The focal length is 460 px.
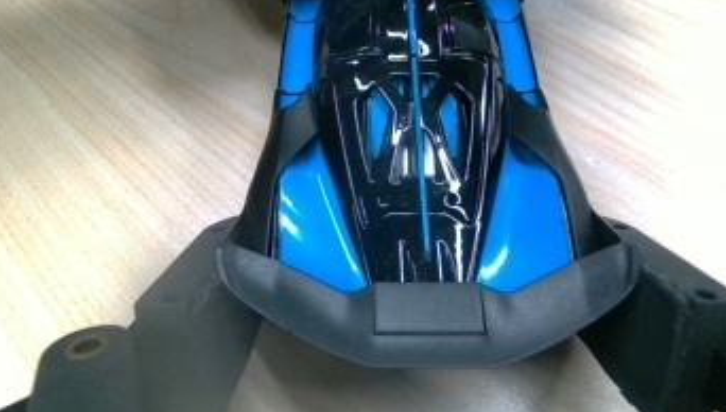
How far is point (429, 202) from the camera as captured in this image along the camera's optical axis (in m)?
0.076

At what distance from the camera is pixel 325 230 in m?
0.075

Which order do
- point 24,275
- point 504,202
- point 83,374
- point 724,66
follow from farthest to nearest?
point 724,66 → point 24,275 → point 504,202 → point 83,374

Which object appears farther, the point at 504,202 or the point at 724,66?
the point at 724,66

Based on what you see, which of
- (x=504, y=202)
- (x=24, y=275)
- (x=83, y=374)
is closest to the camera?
(x=83, y=374)

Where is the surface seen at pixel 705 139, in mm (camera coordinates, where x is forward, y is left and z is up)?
(128, -96, 19)

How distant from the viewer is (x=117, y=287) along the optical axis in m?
0.109

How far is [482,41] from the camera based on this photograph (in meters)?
0.092

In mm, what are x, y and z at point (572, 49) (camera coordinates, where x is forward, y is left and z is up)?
(148, -67, 50)

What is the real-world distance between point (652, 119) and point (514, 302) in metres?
0.100

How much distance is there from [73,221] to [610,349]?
0.410ft

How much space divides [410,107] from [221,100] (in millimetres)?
77

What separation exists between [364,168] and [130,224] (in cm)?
7.1

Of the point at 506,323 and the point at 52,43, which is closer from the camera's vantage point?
the point at 506,323

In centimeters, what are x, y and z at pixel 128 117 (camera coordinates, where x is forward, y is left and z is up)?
(13.7, 6.9, 2.6)

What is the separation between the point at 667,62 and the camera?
14.4 centimetres

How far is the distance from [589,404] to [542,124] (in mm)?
58

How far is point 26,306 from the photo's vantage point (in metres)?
0.107

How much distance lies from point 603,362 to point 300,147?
0.211ft

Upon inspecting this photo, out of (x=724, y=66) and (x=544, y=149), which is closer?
(x=544, y=149)

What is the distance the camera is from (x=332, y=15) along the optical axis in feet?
0.332

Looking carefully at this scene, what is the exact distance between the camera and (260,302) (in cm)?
6.6

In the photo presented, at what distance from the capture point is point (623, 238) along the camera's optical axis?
7.5cm
